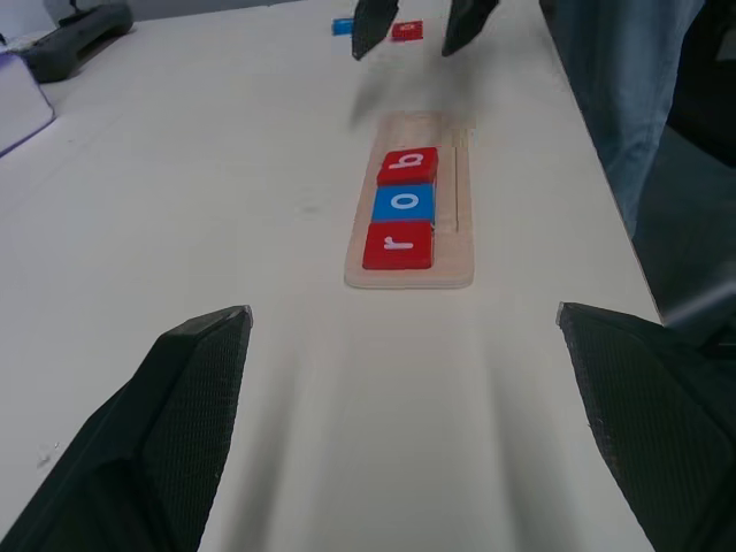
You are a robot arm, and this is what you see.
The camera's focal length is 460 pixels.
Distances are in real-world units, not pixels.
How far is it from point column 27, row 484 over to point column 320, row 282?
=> About 137 mm.
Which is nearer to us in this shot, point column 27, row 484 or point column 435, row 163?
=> Point column 27, row 484.
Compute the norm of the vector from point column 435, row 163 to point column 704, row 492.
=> About 222 mm.
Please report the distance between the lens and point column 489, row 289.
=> About 198 mm.
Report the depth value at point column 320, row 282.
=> About 217 mm.
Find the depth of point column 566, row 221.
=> About 223 mm.
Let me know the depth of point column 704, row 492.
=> About 61 mm.
